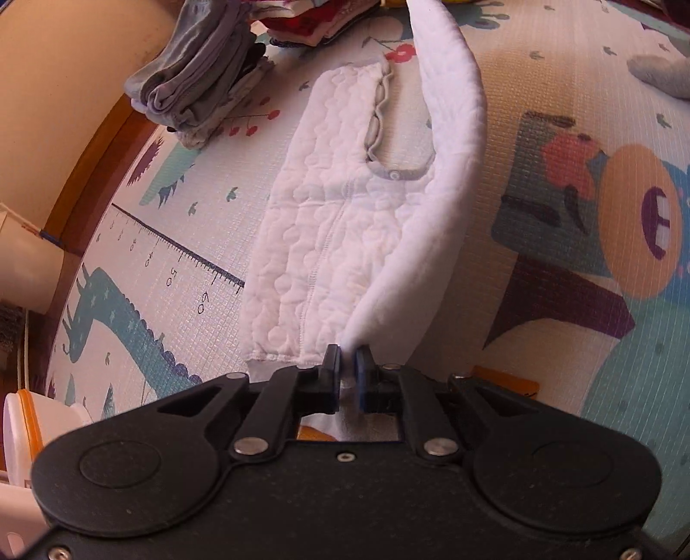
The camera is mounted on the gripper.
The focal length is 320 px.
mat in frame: Y
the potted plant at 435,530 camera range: Not in view
